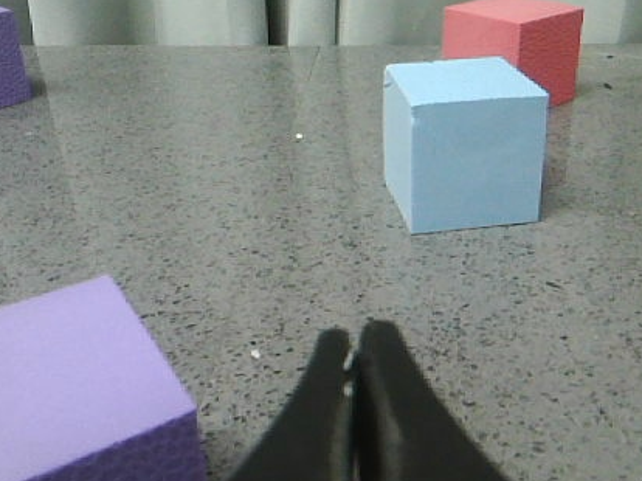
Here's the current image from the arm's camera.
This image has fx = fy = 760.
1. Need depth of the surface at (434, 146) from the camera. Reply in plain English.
About 31.9 centimetres.
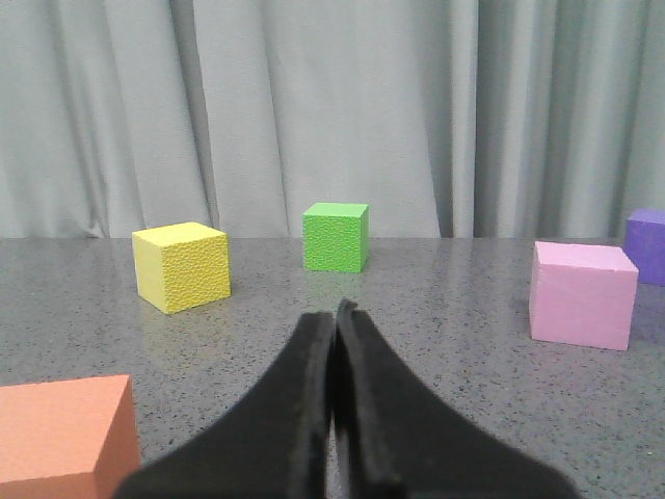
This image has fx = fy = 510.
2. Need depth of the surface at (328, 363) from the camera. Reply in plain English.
About 10.5 centimetres.
